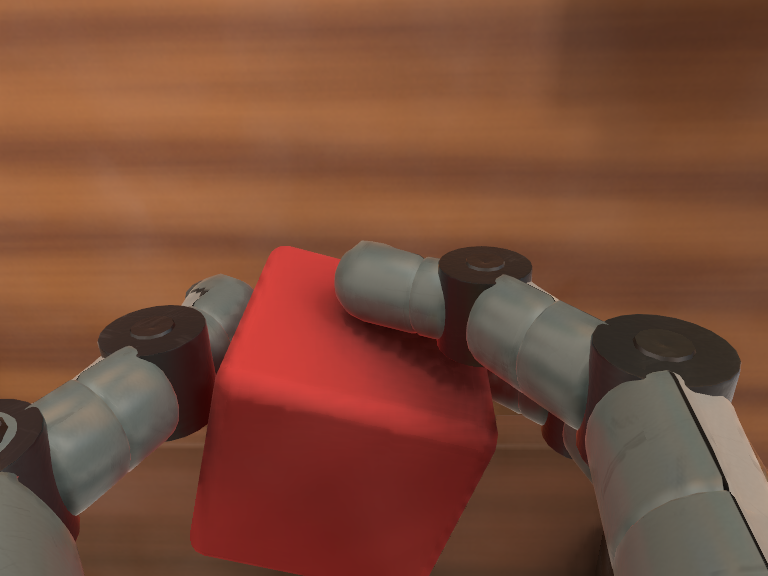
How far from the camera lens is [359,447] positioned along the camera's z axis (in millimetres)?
100

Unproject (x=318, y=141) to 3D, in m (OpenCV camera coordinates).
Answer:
(-0.026, -0.058, 0.233)

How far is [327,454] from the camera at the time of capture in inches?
4.00

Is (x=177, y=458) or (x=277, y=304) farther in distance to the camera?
(x=177, y=458)

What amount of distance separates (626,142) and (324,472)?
0.18 meters

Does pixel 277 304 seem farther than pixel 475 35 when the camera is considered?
No

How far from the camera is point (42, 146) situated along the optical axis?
0.779ft

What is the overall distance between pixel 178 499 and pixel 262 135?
0.14 metres

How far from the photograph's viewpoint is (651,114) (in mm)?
224

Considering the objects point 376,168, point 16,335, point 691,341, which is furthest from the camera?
point 16,335

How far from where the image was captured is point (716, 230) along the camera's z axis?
0.24 meters

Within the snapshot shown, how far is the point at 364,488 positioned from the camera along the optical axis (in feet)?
0.35

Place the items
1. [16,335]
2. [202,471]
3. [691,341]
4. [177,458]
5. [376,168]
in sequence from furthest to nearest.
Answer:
[16,335] → [376,168] → [177,458] → [202,471] → [691,341]

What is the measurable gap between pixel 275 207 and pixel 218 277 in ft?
0.41

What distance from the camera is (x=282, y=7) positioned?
0.21m

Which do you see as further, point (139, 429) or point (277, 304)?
point (277, 304)

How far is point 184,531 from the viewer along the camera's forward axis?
22.9cm

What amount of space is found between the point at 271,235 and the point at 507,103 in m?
0.11

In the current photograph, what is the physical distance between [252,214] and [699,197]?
182 millimetres

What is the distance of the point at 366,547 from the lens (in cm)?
11.4

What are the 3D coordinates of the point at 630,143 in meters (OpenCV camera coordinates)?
(0.096, -0.056, 0.229)

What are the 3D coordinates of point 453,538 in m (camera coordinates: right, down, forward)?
(0.027, 0.096, 0.226)

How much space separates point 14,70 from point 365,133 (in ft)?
0.45
